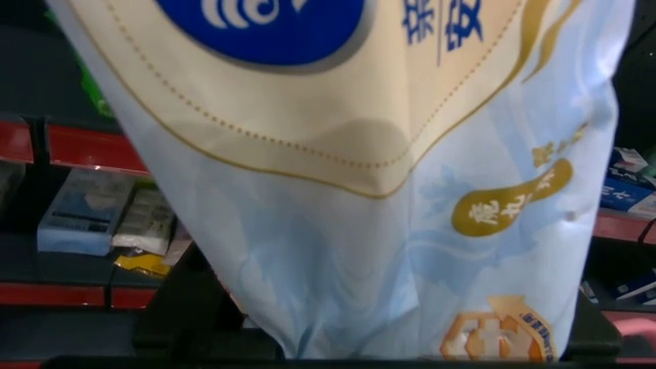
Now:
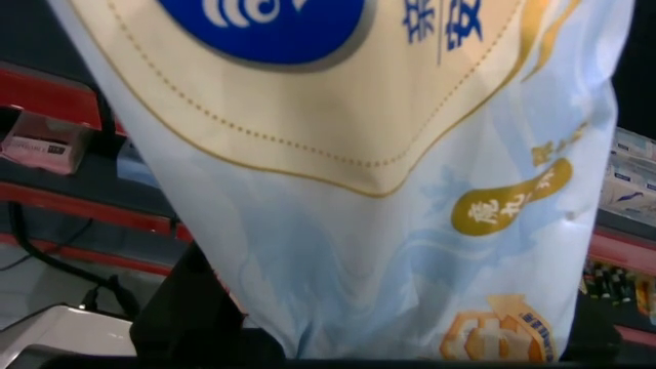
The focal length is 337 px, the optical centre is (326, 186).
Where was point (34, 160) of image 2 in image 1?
out of view
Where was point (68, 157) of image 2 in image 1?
out of view
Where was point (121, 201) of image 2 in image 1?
[43, 276]
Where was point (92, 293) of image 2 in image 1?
out of view
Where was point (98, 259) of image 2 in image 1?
out of view
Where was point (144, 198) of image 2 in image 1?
[71, 268]
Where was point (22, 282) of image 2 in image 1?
out of view
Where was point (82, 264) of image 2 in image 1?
out of view
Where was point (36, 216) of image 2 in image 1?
out of view
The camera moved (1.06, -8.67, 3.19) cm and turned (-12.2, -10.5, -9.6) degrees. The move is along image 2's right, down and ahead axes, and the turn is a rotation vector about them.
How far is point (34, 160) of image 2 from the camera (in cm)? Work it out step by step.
Same point in image 1: out of view, so can't triangulate
Depth ≈ 64.7 cm
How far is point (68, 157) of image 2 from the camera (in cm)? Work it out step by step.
Same point in image 1: out of view, so can't triangulate
Depth ≈ 64.9 cm
